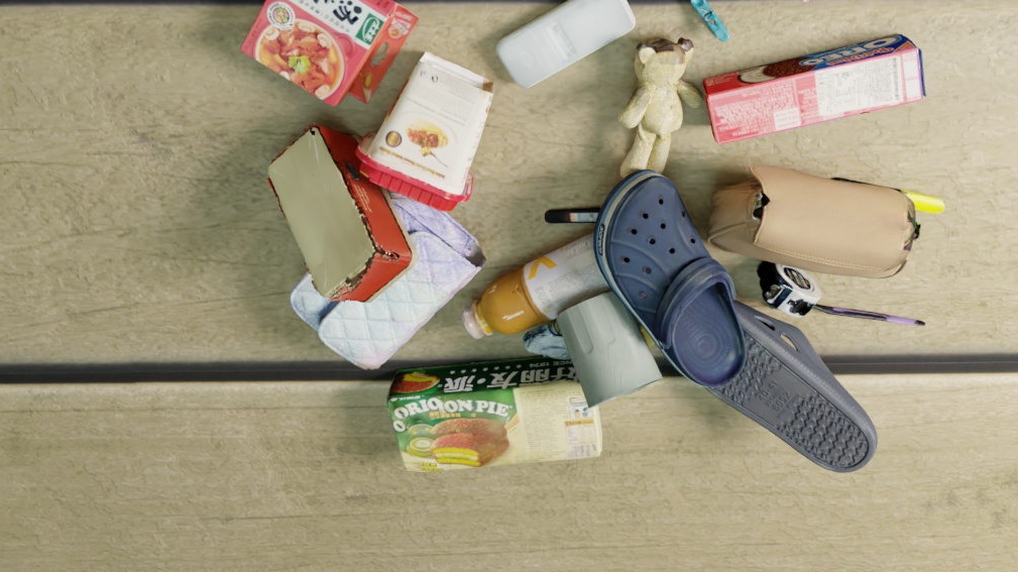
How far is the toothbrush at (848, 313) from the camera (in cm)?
106.1
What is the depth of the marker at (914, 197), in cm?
99.1
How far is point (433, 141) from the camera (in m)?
0.850
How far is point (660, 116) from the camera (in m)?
0.893
